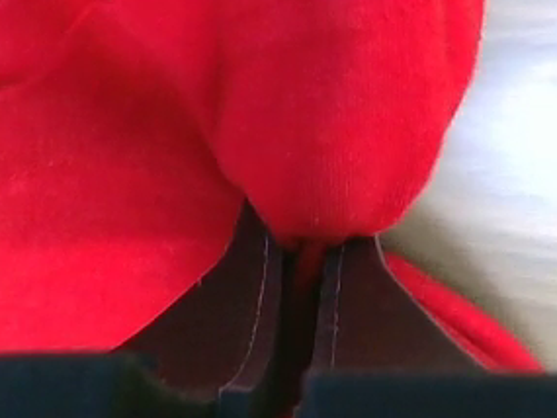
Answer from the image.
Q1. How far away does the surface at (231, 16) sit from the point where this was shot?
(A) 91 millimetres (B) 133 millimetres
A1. B

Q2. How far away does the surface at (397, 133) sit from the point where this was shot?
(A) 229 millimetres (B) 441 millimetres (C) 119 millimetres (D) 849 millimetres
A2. C

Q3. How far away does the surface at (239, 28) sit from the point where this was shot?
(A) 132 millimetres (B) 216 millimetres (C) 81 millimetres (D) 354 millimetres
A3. A

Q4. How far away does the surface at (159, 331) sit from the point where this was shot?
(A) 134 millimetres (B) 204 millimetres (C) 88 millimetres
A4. C

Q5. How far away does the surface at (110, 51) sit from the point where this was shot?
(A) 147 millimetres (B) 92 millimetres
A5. A

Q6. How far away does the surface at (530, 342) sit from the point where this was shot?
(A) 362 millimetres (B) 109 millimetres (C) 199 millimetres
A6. C

